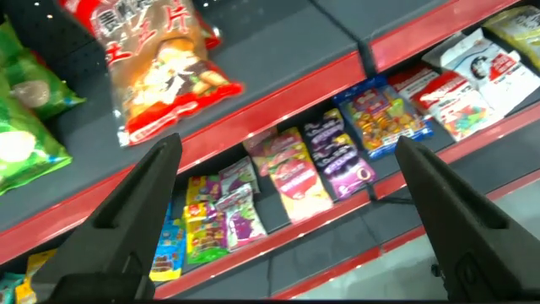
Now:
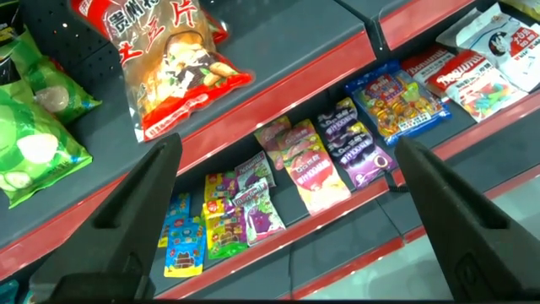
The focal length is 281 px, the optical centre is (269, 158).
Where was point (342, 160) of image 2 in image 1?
[327, 171]
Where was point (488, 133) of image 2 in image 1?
[466, 151]
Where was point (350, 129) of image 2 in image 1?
[336, 140]
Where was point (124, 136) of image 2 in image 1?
[107, 138]
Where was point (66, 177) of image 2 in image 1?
[41, 177]
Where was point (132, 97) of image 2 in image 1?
[118, 99]
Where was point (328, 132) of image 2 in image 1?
[314, 141]
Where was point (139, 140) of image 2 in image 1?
[123, 144]
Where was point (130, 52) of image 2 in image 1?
[118, 53]
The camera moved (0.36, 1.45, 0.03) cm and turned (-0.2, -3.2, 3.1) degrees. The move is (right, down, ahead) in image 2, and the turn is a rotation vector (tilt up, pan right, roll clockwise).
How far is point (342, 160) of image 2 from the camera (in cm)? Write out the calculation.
In image 1: (327, 171)
Lens distortion: small
With the camera's turn undone = (327, 171) rotated by (0.2, 3.2, -3.1) degrees = (344, 167)
Shift in y = 167 - 160 = 7 px, too small to triangulate
Depth by eye ≈ 70.7 cm
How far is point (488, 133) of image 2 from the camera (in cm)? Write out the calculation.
In image 1: (466, 151)
Lens distortion: small
With the camera's turn undone = (466, 151) rotated by (0.2, 3.2, -3.1) degrees = (490, 138)
Shift in y = 138 - 133 = 5 px, too small to triangulate
Depth by eye ≈ 65.0 cm
